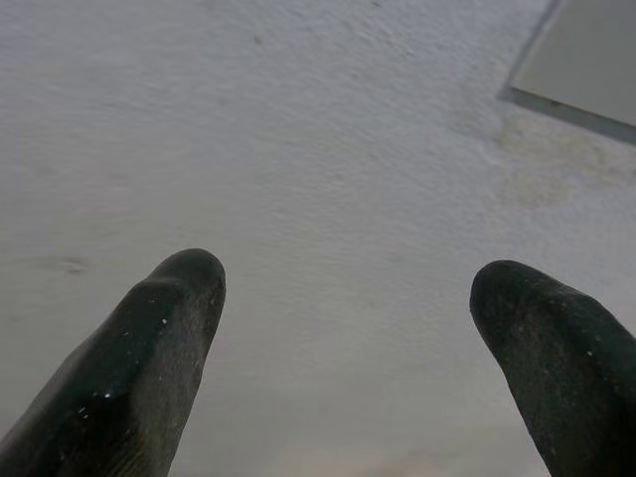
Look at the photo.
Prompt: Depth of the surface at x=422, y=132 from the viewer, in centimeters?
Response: 20.1cm

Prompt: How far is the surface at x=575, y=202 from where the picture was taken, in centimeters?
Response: 22.9cm

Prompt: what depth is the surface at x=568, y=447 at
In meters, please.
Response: 0.068m

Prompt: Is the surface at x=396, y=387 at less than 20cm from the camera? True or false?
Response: false

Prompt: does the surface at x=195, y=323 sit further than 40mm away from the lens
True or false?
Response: true

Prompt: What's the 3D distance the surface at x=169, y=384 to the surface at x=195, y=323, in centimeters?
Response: 1.5cm

